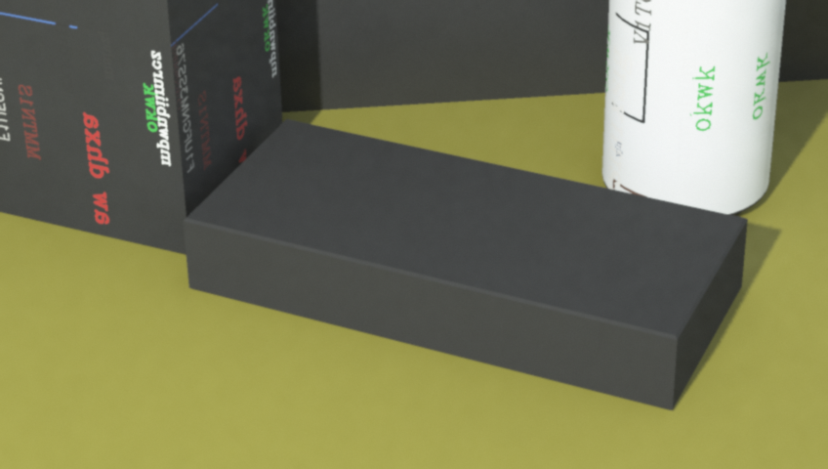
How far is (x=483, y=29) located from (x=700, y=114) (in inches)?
4.24

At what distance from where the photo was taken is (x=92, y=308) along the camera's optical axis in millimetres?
605

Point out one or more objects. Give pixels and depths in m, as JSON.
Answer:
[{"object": "box", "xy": [472, 260], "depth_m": 0.577}]

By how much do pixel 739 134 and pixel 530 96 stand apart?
0.356 ft

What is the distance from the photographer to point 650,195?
2.075ft

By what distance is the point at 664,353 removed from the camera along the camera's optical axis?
54.9cm

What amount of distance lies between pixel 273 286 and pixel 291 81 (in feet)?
0.40

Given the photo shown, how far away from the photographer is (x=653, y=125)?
2.031ft

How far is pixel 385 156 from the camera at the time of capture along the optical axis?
62.7 centimetres

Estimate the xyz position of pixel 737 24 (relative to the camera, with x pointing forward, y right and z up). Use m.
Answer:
(0.598, 0.095, 0.062)

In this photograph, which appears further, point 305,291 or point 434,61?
point 434,61

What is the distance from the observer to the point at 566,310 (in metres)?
0.56

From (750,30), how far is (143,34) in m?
0.18

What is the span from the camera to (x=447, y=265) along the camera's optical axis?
575 millimetres

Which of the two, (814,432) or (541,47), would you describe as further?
(541,47)

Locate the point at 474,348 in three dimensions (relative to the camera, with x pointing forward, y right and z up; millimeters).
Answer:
(576, 17, -32)

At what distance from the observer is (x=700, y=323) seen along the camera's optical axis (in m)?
0.57

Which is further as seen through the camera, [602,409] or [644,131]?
[644,131]
